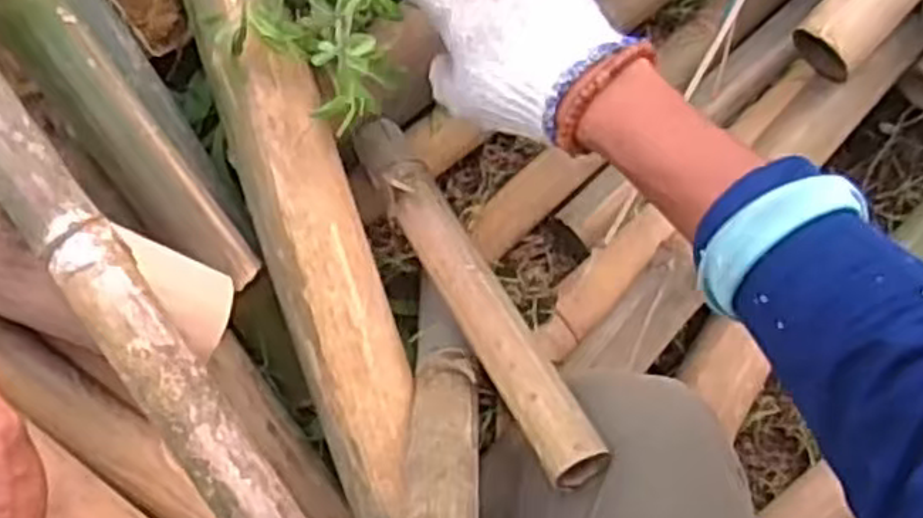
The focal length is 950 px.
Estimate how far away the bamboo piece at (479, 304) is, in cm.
59.3
